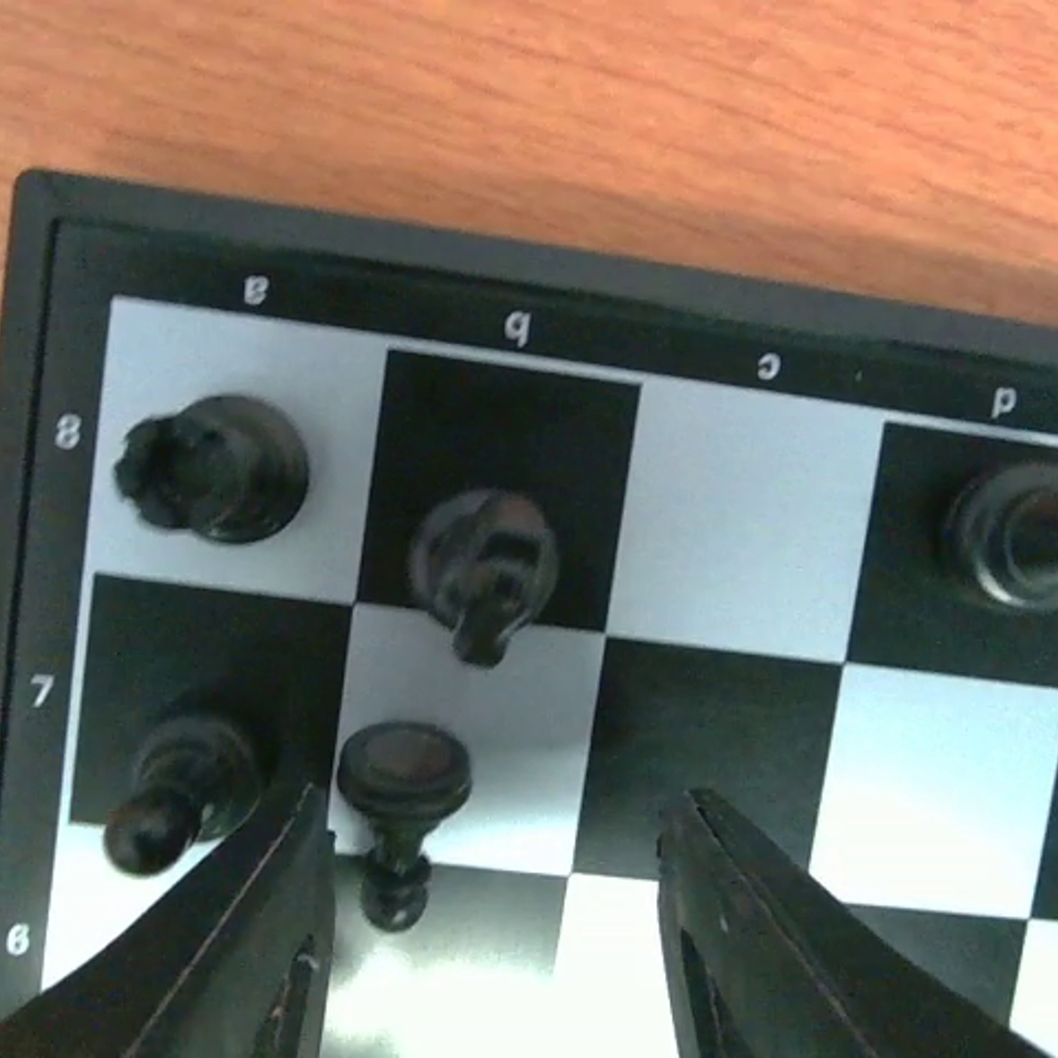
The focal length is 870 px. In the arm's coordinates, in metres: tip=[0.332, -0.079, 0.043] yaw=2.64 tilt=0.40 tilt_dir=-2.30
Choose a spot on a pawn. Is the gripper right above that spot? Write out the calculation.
Pawn: at (402, 776)
Spot straight below the gripper: (488, 801)
Offset right in the image ≈ -0.010 m
Offset up in the image ≈ 0.006 m
Image right, in the arm's axes = (cos(yaw), sin(yaw)) = (cos(2.64), sin(2.64)) = (-0.877, 0.481)
Image up, in the arm's axes = (-sin(yaw), cos(yaw)) = (-0.481, -0.877)
Move = offset right * image right + offset up * image up = -0.010 * (-0.877, 0.481) + 0.006 * (-0.481, -0.877) = (0.006, -0.010) m
New position = tip + move = (0.332, -0.079) + (0.006, -0.010) = (0.338, -0.089) m
Distance to move = sqrt(0.006^2 + (-0.010)^2) = 0.012 m
Lined up (within 0.02 m)? 0.012 < 0.02, so yes
